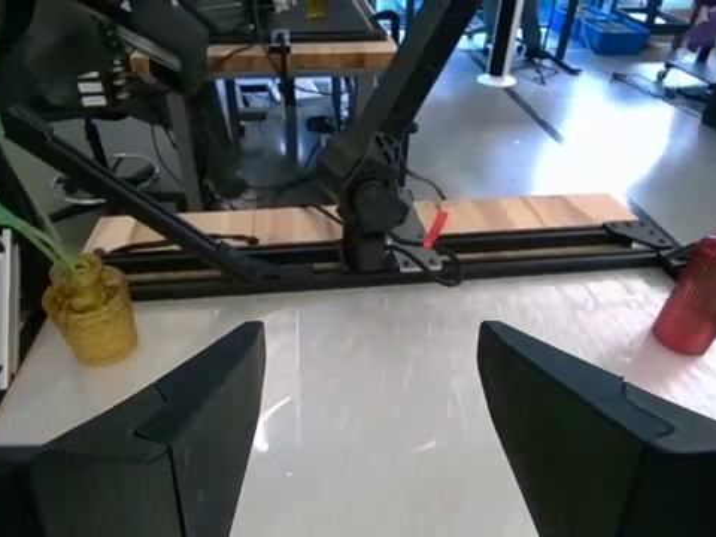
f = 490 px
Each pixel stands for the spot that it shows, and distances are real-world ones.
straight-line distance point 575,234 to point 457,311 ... 21.9 cm
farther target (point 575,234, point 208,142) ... point 208,142
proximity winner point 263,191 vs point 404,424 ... point 404,424
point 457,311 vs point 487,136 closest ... point 457,311
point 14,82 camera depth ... 26.0 cm
